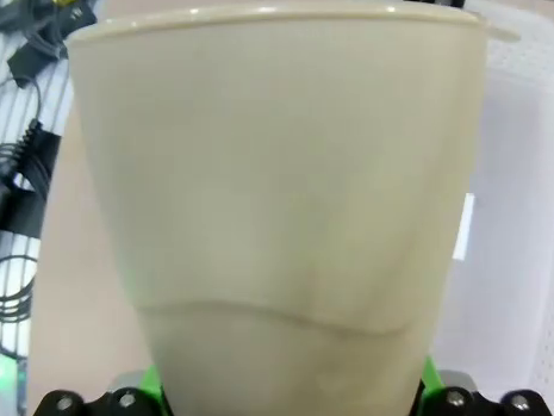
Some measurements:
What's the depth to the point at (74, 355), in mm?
approximately 329 mm
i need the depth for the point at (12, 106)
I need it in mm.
approximately 530 mm
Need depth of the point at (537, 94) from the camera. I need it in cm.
approximately 31.3 cm
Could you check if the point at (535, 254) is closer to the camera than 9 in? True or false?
false
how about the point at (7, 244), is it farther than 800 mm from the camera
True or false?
false
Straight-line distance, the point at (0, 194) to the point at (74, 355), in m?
approximately 0.262 m
